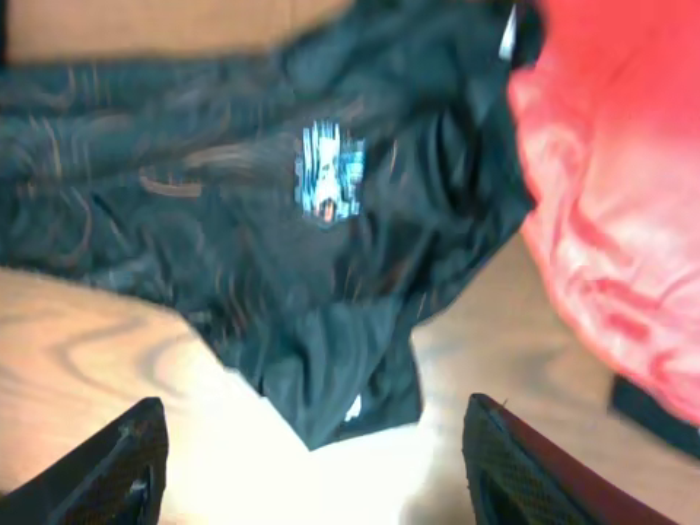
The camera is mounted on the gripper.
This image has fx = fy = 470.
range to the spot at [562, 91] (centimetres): 35.7
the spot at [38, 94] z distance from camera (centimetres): 43.7
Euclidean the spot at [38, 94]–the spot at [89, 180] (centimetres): 10.2
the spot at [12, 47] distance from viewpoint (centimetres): 44.9
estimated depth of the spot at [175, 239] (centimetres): 42.1
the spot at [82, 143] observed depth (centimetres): 43.5
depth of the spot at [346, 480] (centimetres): 39.8
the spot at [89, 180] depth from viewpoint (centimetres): 43.5
